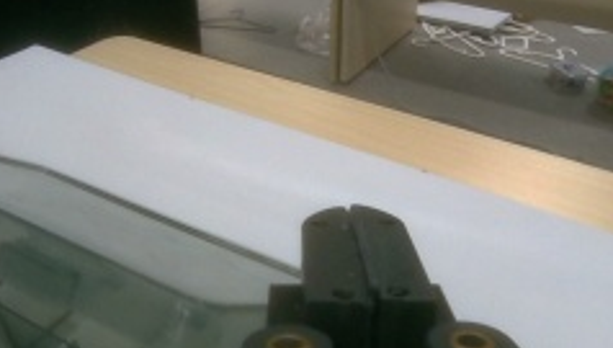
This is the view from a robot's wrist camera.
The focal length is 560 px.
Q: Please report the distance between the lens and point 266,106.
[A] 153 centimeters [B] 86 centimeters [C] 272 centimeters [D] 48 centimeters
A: D
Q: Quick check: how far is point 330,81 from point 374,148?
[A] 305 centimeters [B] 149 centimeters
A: B
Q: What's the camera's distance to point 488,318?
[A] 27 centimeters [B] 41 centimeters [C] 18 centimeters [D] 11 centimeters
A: A
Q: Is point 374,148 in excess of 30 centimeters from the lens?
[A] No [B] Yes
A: B
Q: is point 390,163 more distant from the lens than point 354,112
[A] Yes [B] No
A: B
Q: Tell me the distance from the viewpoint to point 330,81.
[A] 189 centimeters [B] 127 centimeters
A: A
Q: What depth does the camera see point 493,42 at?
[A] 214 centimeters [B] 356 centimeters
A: A
